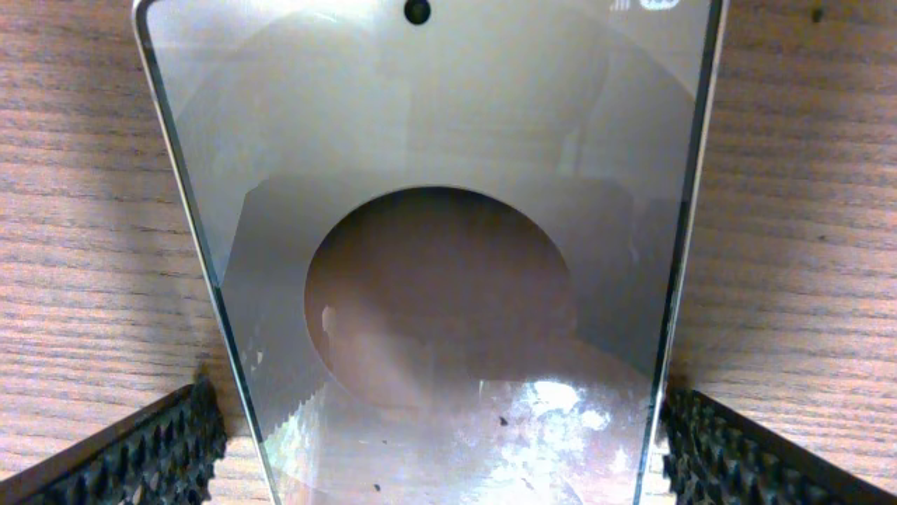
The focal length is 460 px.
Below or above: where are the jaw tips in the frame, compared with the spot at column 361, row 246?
below
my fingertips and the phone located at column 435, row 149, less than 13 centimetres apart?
yes
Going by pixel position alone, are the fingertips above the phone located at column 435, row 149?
no
